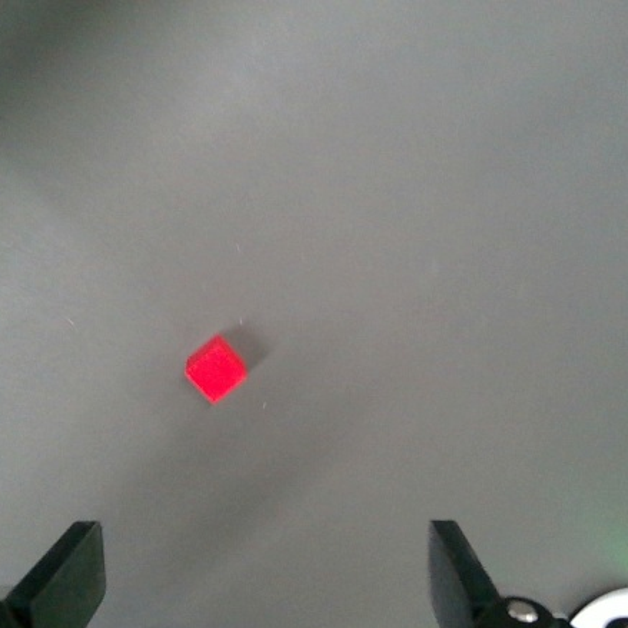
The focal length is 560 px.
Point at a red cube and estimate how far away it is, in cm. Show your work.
Position in the image: (216, 368)
Edges: (198, 349), (232, 388)
Apparent span = sqrt((232 - 198)^2 + (388 - 349)^2) = 52 px
Actual span ≈ 4.4 cm
Depth = focal length * actual span / apparent span = 560 * 4.4 / 52 = 47.4 cm
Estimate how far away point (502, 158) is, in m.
0.46
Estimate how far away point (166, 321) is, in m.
0.47
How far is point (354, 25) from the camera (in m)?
0.42
